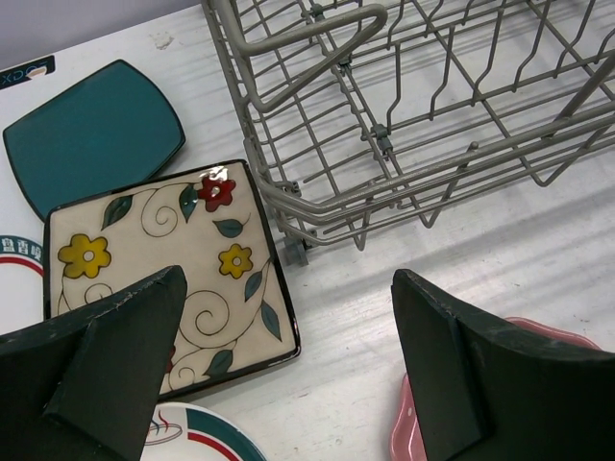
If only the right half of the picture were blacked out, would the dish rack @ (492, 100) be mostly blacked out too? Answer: yes
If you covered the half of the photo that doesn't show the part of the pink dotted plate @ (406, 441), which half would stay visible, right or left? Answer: right
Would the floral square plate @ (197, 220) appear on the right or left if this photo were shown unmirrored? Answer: left
